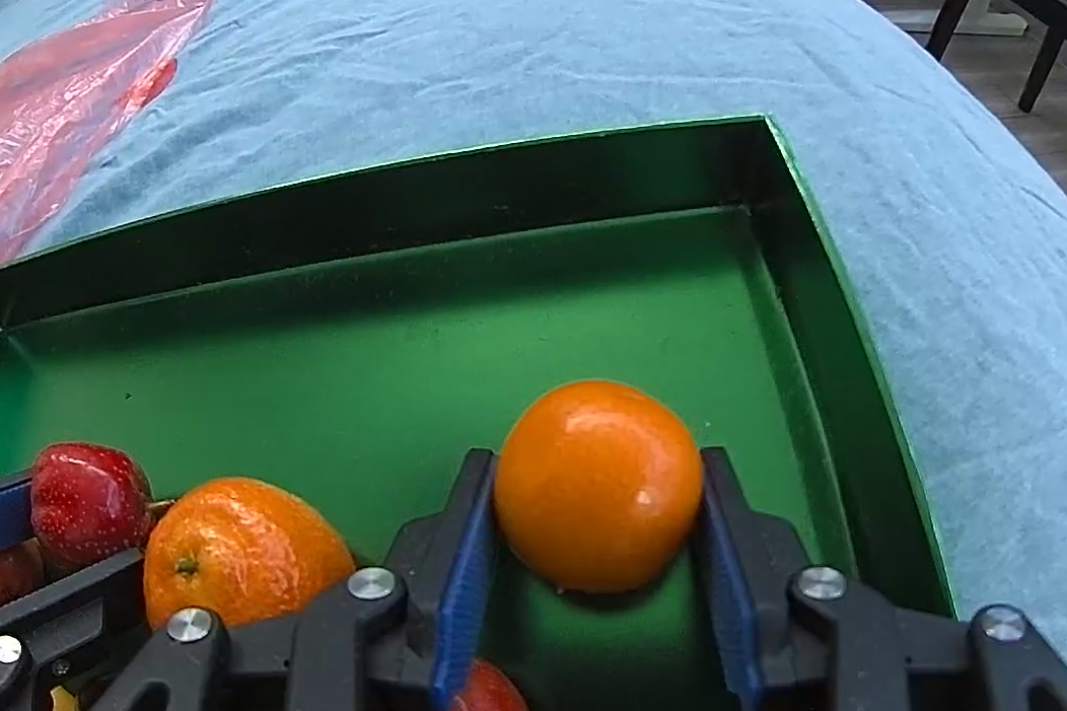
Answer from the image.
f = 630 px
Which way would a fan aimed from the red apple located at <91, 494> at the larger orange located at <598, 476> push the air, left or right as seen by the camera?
Right
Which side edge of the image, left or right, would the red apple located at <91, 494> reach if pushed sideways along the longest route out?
Right
